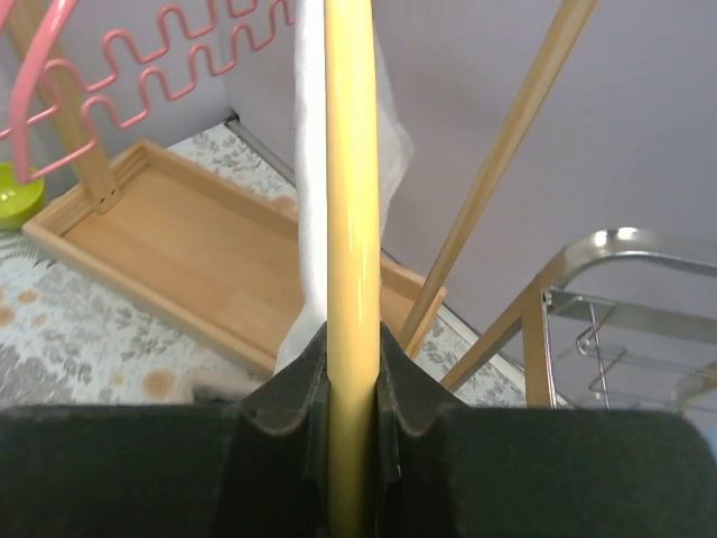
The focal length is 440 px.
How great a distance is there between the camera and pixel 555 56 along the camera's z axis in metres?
0.24

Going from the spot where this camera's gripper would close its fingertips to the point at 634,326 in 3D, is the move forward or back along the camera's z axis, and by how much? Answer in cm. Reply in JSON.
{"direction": "forward", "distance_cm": 15.4}

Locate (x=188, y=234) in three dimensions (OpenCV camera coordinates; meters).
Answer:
(-0.272, -0.062, 0.701)

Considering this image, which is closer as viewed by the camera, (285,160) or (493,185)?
(493,185)

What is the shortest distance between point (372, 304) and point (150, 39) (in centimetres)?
78.6

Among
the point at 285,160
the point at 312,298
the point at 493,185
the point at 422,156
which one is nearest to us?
the point at 312,298

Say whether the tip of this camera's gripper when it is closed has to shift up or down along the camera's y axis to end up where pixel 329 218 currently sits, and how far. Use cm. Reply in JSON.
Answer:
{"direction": "up", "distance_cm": 3.2}

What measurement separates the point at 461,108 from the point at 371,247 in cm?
48.2

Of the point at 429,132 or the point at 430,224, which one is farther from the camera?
the point at 430,224

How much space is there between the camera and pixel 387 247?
77.3cm

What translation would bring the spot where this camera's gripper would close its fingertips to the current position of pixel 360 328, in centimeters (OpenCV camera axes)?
(0.2, -0.7, -5.4)

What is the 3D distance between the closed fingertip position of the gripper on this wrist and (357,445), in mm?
57

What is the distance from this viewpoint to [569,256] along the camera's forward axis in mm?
274

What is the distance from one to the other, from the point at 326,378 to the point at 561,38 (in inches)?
9.35

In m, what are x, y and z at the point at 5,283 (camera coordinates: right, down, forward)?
(-0.503, 0.013, 0.618)

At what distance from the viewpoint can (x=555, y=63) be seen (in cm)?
24.8

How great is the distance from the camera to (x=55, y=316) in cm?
60.2

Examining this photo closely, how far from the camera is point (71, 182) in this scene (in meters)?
0.74

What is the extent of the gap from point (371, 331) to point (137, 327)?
60.4 centimetres

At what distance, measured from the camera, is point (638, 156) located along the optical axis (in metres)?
0.41

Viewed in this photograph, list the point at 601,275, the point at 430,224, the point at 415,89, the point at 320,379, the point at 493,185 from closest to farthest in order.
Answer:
the point at 320,379 < the point at 493,185 < the point at 601,275 < the point at 415,89 < the point at 430,224

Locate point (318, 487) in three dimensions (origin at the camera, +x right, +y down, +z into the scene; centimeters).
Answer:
(-0.7, 3.8, 7.8)

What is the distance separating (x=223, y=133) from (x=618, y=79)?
68.2 centimetres

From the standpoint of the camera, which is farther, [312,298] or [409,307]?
[409,307]

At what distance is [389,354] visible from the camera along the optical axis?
0.357 feet

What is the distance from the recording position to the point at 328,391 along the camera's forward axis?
0.09 meters

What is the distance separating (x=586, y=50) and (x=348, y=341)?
430 millimetres
